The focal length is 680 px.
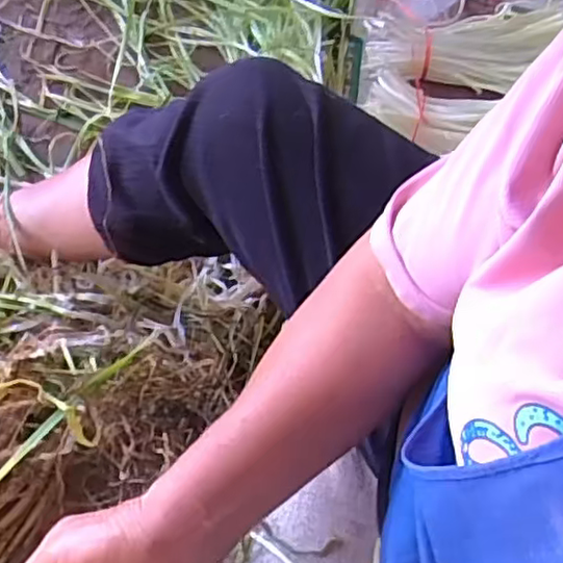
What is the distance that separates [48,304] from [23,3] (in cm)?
55.7

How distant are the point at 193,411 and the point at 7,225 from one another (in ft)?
0.954

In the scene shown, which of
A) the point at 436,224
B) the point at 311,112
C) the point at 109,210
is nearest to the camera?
the point at 436,224

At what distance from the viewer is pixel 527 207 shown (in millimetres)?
277

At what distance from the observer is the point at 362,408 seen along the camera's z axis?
1.422 ft

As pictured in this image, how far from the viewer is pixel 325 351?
1.388ft

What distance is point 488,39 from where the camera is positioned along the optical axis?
97.2 centimetres

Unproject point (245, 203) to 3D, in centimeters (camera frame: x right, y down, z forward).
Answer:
(-3.0, -6.4, 56.1)

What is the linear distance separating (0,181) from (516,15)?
74.1 cm

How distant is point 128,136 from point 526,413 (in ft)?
1.549

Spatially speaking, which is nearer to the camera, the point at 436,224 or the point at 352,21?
the point at 436,224

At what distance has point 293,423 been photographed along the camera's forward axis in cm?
42.3

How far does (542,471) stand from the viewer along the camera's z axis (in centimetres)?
25.9

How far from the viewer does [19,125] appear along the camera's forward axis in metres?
0.916

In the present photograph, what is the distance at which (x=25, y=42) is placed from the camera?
38.18 inches

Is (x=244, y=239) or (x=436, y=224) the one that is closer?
(x=436, y=224)

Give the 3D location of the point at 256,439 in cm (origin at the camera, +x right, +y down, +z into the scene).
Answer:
(-1.5, 9.6, 41.9)

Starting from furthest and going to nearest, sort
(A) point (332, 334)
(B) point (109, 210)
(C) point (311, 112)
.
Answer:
(B) point (109, 210), (C) point (311, 112), (A) point (332, 334)

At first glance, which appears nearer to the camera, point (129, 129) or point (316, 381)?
point (316, 381)

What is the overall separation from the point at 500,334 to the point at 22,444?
1.329 ft

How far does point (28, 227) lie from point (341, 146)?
1.206 feet

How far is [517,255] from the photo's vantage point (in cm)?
28.0

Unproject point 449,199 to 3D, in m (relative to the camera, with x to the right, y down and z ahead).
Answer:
(0.085, -0.042, 0.352)
